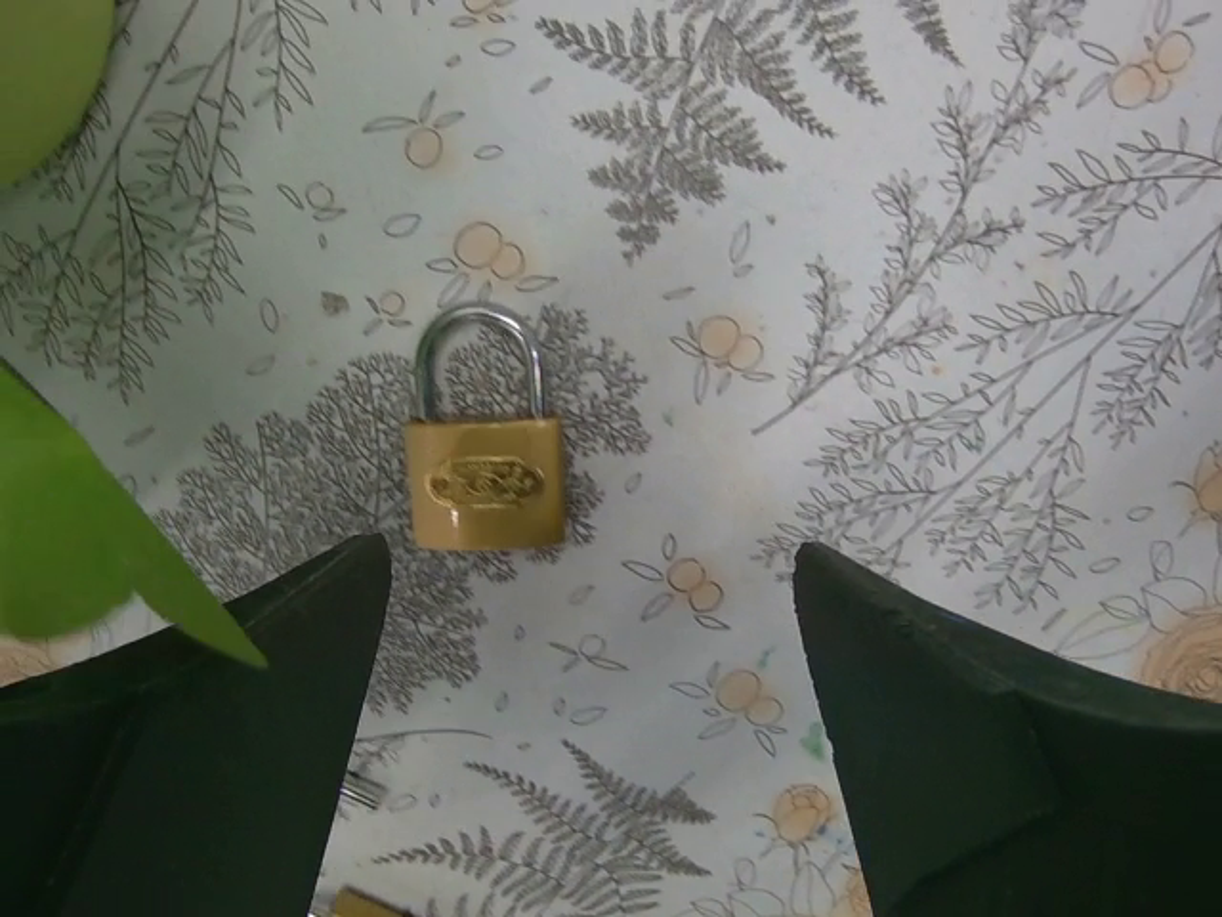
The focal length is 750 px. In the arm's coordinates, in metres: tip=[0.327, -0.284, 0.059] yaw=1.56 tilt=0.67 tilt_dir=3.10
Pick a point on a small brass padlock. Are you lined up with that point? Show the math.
Small brass padlock: pixel (485, 478)
Going straight down, the gripper lands at: (588, 504)
Error right in the picture ≈ -0.024 m
Error up in the picture ≈ 0.010 m
Picture right, in the arm's axes = (cos(yaw), sin(yaw)) = (cos(1.56), sin(1.56)) = (0.011, 1.000)
Picture up, in the arm's axes = (-sin(yaw), cos(yaw)) = (-1.000, 0.011)
Move = error right · picture right + error up · picture up = -0.024 · (0.011, 1.000) + 0.010 · (-1.000, 0.011) = (-0.010, -0.024) m
Goal = tip + move = (0.327, -0.284) + (-0.010, -0.024) = (0.317, -0.308) m
Distance to move = √((-0.010)² + (-0.024)²) = 0.026 m
Lined up (within 0.02 m)? 0.026 ≥ 0.02, so no
